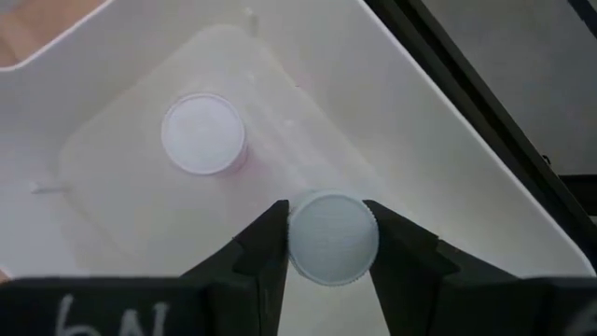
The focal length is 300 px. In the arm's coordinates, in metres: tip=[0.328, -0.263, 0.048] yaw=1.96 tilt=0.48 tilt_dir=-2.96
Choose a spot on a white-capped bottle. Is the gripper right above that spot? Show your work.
White-capped bottle: pixel (333, 237)
Where the gripper would land: (330, 220)
Offset right in the image ~ -0.003 m
Offset up in the image ~ -0.003 m
Image right, in the arm's axes = (cos(yaw), sin(yaw)) = (cos(1.96), sin(1.96)) = (-0.379, 0.925)
Image up, in the arm's axes = (-sin(yaw), cos(yaw)) = (-0.925, -0.379)
Move = offset right * image right + offset up * image up = -0.003 * (-0.379, 0.925) + (-0.003) * (-0.925, -0.379) = (0.004, -0.002) m
Goal = tip + move = (0.328, -0.263) + (0.004, -0.002) = (0.332, -0.265) m
Length of the move = sqrt(0.004**2 + (-0.002)**2) = 0.004 m
Lined up (within 0.02 m)? 0.004 < 0.02, so yes
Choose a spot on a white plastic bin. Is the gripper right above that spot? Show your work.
White plastic bin: pixel (448, 121)
Where the gripper would land: (330, 220)
Offset right in the image ~ 0.034 m
Offset up in the image ~ 0.032 m
Image right, in the arm's axes = (cos(yaw), sin(yaw)) = (cos(1.96), sin(1.96)) = (-0.379, 0.925)
Image up, in the arm's axes = (-sin(yaw), cos(yaw)) = (-0.925, -0.379)
Move = offset right * image right + offset up * image up = 0.034 * (-0.379, 0.925) + 0.032 * (-0.925, -0.379) = (-0.042, 0.019) m
Goal = tip + move = (0.328, -0.263) + (-0.042, 0.019) = (0.286, -0.244) m
Length of the move = sqrt((-0.042)**2 + 0.019**2) = 0.046 m
Lined up (within 0.02 m)? 0.046 >= 0.02, so no
